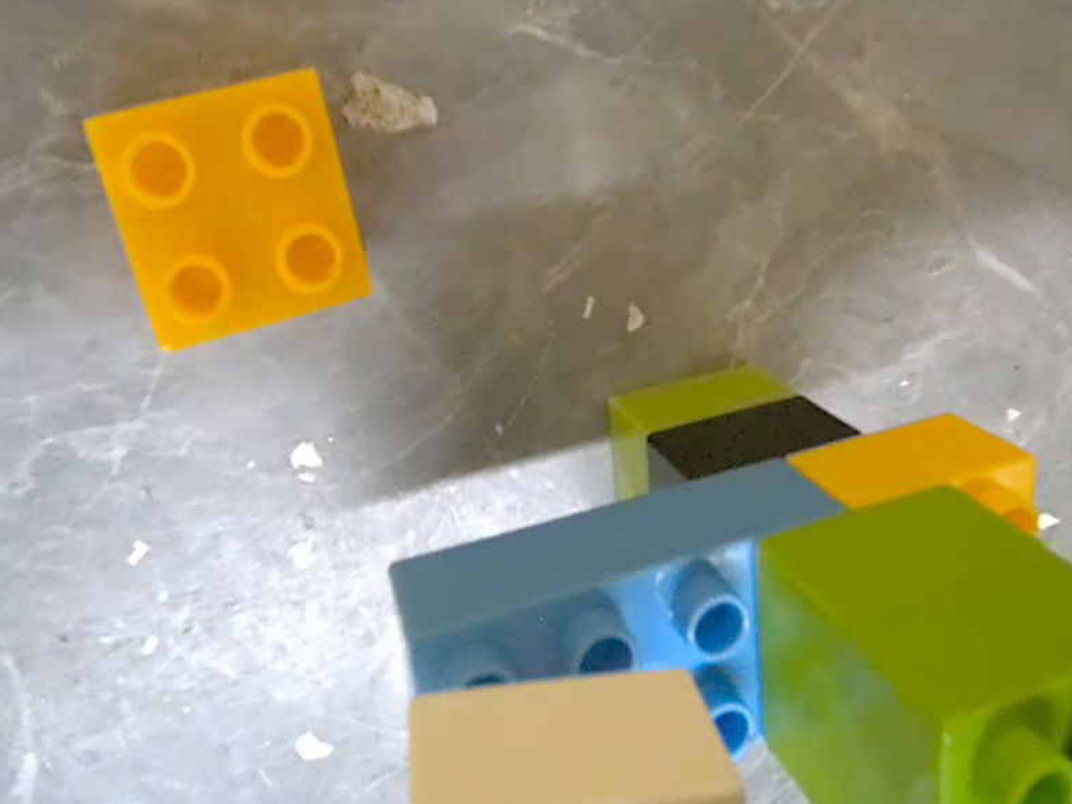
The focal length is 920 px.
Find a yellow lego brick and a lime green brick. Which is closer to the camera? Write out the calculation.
Yellow lego brick: at (222, 173), depth ~ 12.9 cm
Lime green brick: at (956, 655), depth ~ 9.9 cm
Compare the depths: 9.9 < 12.9
Closer to the camera: lime green brick
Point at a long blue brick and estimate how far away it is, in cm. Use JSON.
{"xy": [616, 586], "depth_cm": 12.2}
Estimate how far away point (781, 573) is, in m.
0.118
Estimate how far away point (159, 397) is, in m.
0.152
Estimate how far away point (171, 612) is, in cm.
16.2
